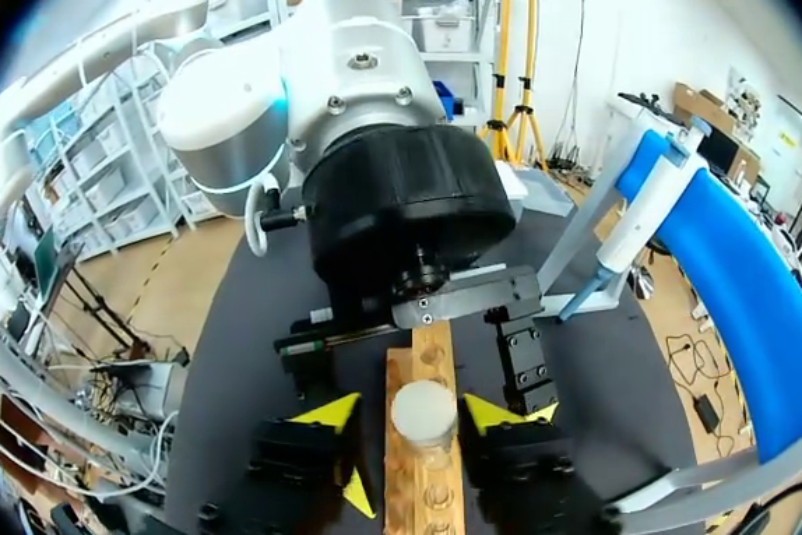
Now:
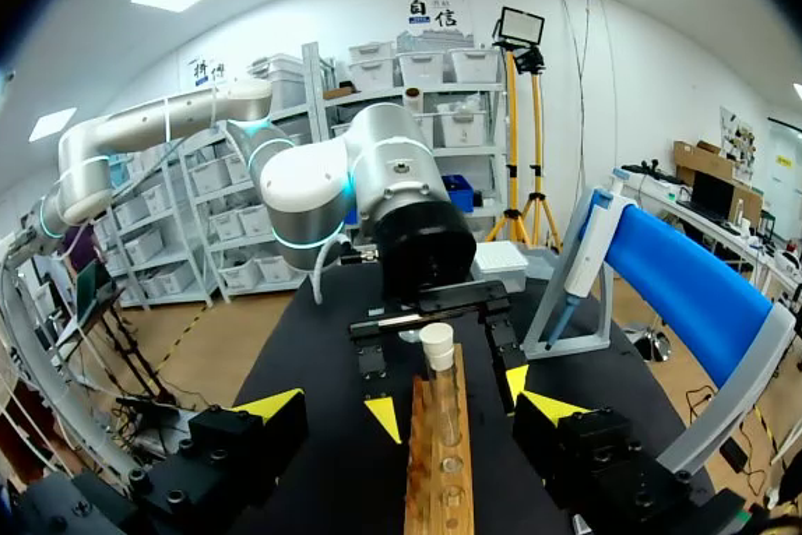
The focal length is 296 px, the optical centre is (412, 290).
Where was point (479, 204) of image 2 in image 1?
[460, 112]
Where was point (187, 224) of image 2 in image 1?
[146, 156]
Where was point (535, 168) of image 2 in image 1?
[524, 80]
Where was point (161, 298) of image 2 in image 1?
[127, 238]
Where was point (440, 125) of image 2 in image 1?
[421, 28]
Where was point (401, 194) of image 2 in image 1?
[361, 106]
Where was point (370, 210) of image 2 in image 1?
[308, 134]
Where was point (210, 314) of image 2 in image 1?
[176, 246]
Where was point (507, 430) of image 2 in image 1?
hidden
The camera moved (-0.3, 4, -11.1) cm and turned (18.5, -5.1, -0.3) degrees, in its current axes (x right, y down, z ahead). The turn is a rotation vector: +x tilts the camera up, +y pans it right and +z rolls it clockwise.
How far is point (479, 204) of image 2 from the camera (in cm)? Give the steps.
In image 1: (460, 112)
Lens distortion: too large to triangulate
Depth ≈ 191.6 cm
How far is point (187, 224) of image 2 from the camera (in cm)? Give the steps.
In image 1: (146, 156)
Lens distortion: too large to triangulate
Depth ≈ 215.7 cm
